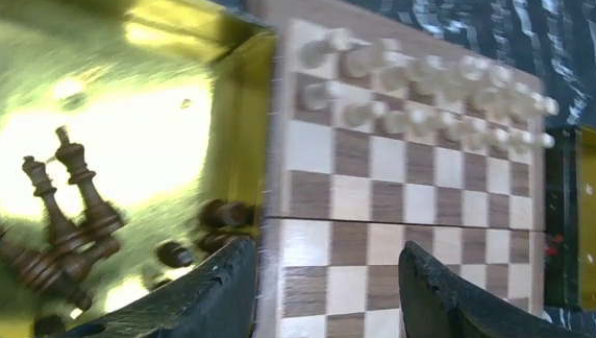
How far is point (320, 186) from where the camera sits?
0.276 meters

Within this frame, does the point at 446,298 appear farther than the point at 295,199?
No

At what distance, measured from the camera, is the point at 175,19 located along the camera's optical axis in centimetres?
24.2

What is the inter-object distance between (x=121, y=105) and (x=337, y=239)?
14.3cm

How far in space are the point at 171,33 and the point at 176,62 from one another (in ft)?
0.049

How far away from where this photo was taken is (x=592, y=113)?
0.505 meters

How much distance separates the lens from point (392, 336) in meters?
0.294

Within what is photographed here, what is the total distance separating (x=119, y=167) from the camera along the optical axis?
240 mm

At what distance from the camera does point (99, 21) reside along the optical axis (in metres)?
0.242

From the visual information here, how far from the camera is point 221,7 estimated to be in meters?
0.226

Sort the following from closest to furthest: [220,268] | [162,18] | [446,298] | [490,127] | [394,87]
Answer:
[446,298] → [220,268] → [162,18] → [394,87] → [490,127]

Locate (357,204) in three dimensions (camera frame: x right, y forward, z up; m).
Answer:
(0.039, 0.289, -0.024)

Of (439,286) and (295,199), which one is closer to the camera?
(439,286)

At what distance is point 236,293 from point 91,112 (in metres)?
0.160

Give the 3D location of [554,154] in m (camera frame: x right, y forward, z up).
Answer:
(0.236, 0.396, 0.013)

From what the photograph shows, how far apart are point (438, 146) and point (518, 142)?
0.313 feet

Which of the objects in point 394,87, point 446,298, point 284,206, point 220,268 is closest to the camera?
point 446,298

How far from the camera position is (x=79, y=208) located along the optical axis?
227mm

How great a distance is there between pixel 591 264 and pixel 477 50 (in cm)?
27.6

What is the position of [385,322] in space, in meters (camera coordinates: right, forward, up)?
(0.058, 0.292, -0.103)

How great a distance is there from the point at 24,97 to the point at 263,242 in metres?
0.134

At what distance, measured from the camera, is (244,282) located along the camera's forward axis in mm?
128
